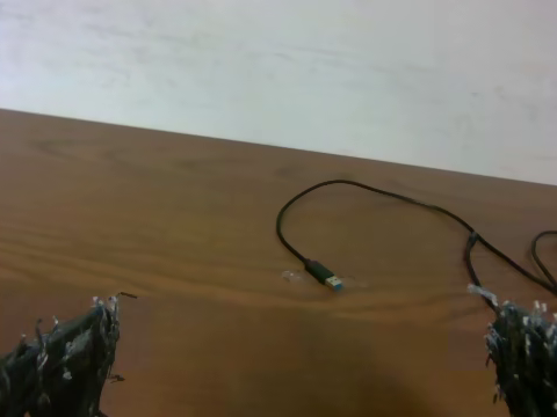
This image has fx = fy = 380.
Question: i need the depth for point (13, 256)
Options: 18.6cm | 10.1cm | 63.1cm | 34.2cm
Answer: 34.2cm

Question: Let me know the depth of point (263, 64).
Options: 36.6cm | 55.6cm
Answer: 55.6cm

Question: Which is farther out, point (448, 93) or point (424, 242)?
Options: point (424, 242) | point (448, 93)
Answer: point (448, 93)

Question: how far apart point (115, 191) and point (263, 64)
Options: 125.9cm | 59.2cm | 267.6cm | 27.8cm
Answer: 27.8cm

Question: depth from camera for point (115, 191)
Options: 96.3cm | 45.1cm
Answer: 45.1cm

